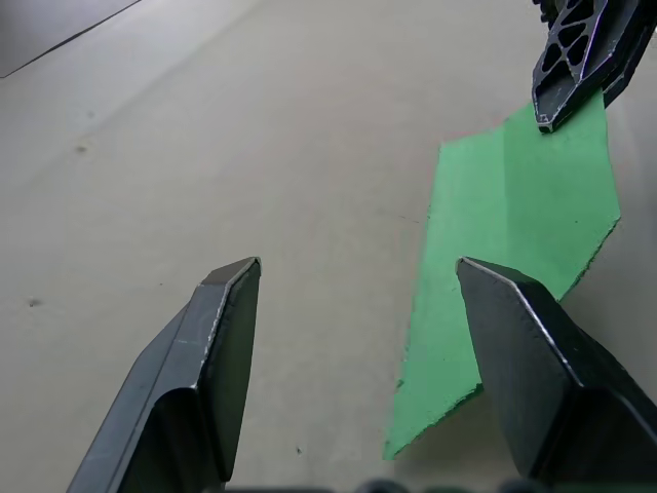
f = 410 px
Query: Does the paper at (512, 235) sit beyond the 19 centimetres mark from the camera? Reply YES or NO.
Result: NO
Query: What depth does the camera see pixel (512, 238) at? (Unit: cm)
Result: 14.7 centimetres
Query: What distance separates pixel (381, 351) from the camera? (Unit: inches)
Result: 6.0 inches
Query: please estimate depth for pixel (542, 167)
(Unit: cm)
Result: 15.2 centimetres
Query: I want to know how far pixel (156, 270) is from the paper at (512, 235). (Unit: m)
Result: 0.136 metres
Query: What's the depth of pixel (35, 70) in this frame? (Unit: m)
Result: 0.215 metres
